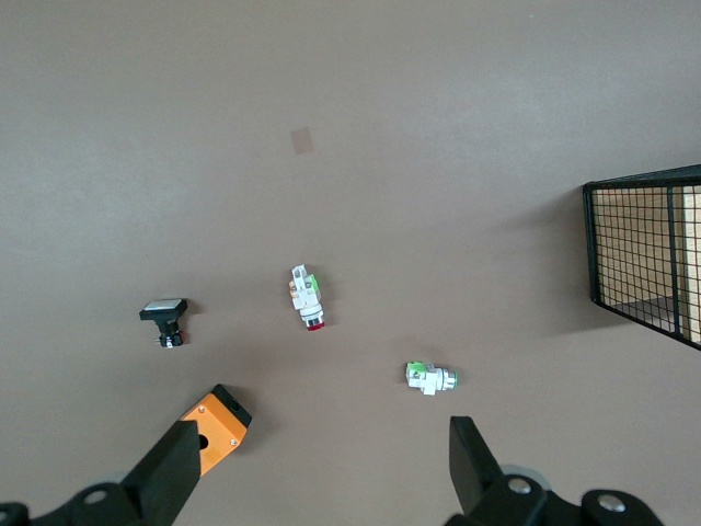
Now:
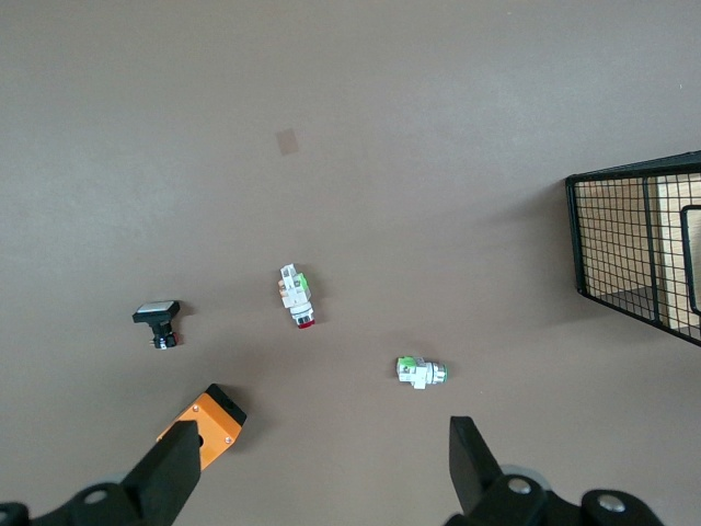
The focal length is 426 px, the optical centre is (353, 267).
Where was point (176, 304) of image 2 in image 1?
[184, 302]
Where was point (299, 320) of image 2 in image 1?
[309, 322]
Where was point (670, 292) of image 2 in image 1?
[693, 304]
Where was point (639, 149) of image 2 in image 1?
[658, 158]
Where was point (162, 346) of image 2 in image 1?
[168, 345]
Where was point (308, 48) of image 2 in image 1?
[326, 46]
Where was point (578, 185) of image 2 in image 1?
[596, 193]
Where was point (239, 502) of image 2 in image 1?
[241, 504]
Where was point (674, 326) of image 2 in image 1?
[695, 338]
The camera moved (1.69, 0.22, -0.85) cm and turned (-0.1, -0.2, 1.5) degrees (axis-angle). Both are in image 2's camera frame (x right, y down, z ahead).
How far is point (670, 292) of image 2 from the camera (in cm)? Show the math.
Match in image 1: (693, 304)
Lens distortion: small
Corrected for the turn = (693, 304) rotated by (0.1, 0.2, -1.5) degrees = (696, 294)
Parallax in x = 696 − 670 = 26 px
Pixels from centre = 696 − 353 = 343 px
Depth = (focal length × move right − pixels from centre × move ahead) ÷ parallax = (426 × 1.69 − 343 × (-0.85)) ÷ 26 = (719.94 − (-291.55)) ÷ 26 = 1011.49 ÷ 26 = 38.9 cm
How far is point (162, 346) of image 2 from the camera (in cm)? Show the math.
Match in image 1: (168, 345)
Lens distortion: small
Corrected for the turn = (168, 345) rotated by (0.1, 0.2, -1.5) degrees = (172, 349)
Parallax in x = 172 − 162 = 10 px
Pixels from centre = 172 − 353 = -181 px
Depth = (focal length × move right − pixels from centre × move ahead) ÷ parallax = (426 × 1.69 − (-181) × (-0.85)) ÷ 10 = (719.94 − 153.85) ÷ 10 = 566.09 ÷ 10 = 56.6 cm
